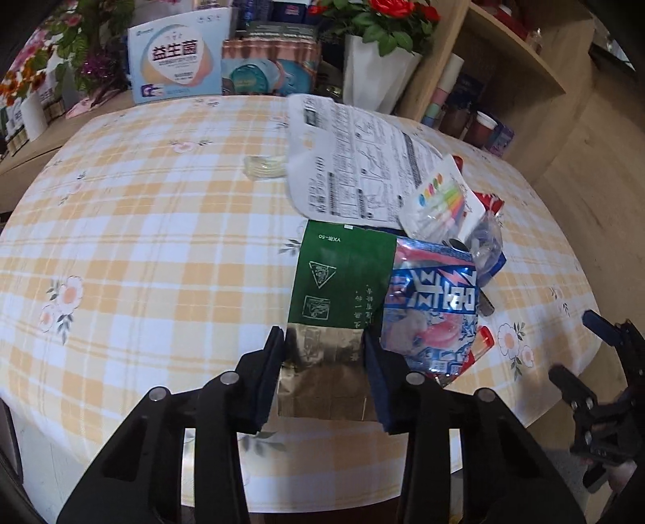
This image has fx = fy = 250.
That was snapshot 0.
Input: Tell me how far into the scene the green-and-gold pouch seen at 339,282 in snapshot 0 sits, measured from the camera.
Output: 0.125 metres
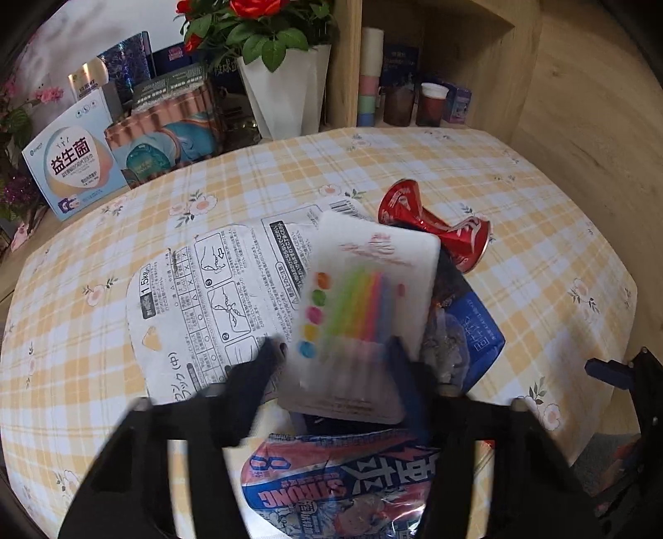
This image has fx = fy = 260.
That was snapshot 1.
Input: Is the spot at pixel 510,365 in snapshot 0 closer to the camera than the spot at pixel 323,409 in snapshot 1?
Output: no
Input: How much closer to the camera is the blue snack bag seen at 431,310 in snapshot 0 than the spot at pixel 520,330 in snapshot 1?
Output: 0.029 metres
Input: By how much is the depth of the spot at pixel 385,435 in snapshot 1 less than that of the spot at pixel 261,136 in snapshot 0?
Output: 0.194 metres
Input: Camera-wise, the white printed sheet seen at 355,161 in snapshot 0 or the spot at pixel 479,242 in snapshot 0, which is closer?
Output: the white printed sheet seen at 355,161 in snapshot 0
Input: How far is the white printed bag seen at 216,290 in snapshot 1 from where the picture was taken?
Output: 0.134 metres
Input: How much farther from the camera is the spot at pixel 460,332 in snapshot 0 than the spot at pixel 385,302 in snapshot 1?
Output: 0.027 metres
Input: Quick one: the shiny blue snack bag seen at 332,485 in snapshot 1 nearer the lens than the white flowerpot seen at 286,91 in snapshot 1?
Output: yes
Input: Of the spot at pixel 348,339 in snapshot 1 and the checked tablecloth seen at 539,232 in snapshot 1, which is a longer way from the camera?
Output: the checked tablecloth seen at 539,232 in snapshot 1
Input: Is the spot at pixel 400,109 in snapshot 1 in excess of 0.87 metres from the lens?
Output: no
